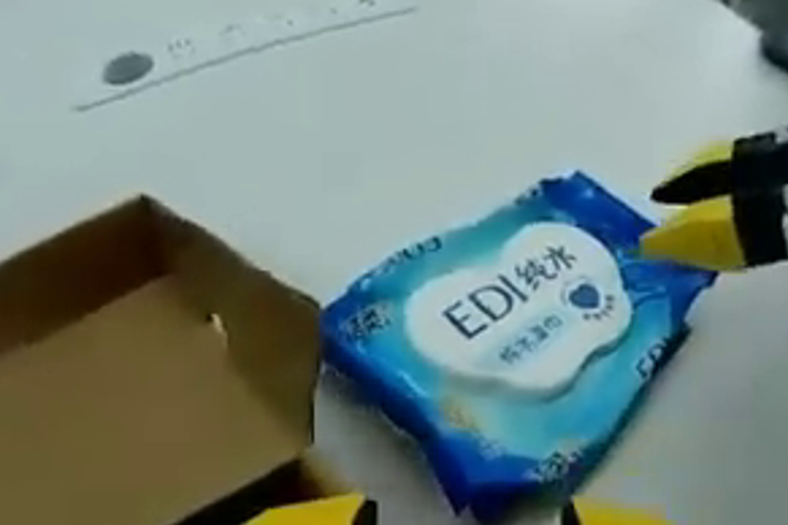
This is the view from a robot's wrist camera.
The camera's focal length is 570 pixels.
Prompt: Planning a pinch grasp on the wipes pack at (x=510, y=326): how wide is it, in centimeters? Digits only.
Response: 11.7

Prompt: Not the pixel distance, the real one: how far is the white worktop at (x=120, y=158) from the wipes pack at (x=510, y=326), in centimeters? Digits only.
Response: 25.4

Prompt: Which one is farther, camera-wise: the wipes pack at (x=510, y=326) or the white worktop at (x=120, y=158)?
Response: white worktop

